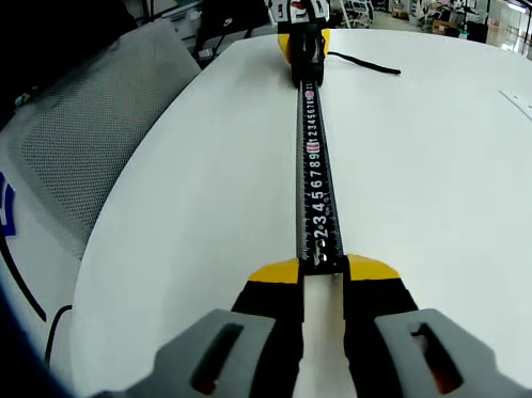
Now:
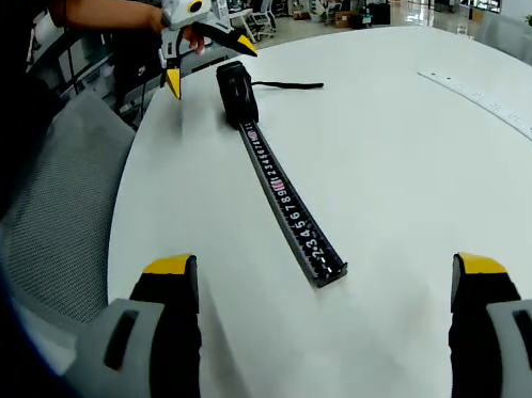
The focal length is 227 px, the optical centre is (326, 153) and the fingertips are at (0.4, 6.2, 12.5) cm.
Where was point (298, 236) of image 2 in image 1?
[309, 207]
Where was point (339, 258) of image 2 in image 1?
[341, 248]
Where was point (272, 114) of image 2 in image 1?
[339, 85]
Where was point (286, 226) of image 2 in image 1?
[301, 193]
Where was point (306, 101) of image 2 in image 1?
[377, 83]
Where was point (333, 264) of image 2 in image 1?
[330, 253]
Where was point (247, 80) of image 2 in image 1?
[319, 41]
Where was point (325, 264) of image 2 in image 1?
[322, 249]
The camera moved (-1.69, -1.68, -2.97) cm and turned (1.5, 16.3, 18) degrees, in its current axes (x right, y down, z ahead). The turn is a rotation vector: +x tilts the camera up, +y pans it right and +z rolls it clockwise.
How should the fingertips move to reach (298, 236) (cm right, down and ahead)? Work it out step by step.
Same point in image 1: (309, 207)
Lens distortion: small
Without the rotation = (309, 207) rotated by (-1.5, -16.3, -18) degrees = (262, 230)
Shift in x = 262 - 298 = -36 px
Pixels from centre = 262 - 326 = -64 px
Depth = (focal length * move right - pixels from centre * move ahead) / shift = (227 * (-1.69) - (-64) * (-2.97)) / (-36) = (-383.63 - 190.08) / (-36) = -573.71 / (-36) = 15.9 cm
Right of the camera ≈ -2.1 cm
Down from the camera ≈ 6.2 cm
From the fingertips = (right, down, depth) - fingertips = (-2.1, 6.2, 15.9) - (0.4, 6.2, 12.5) = (-2.5, 0.0, 3.4) cm
Between the fingers? no
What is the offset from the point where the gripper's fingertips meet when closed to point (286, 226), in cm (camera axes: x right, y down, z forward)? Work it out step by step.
Same point in image 1: (301, 193)
Lens distortion: small
Without the rotation = (301, 193) rotated by (-1.5, -16.3, -18) degrees = (249, 219)
Shift in x = 249 - 286 = -37 px
Pixels from centre = 249 - 326 = -77 px
Depth = (focal length * move right - pixels from centre * move ahead) / shift = (227 * (-1.69) - (-77) * (-2.97)) / (-37) = (-383.63 - 228.69) / (-37) = -612.32 / (-37) = 16.5 cm
Right of the camera ≈ -3.1 cm
Down from the camera ≈ 5.7 cm
From the fingertips = (right, down, depth) - fingertips = (-3.1, 5.7, 16.5) - (0.4, 6.2, 12.5) = (-3.5, -0.5, 4.0) cm
Between the fingers? no
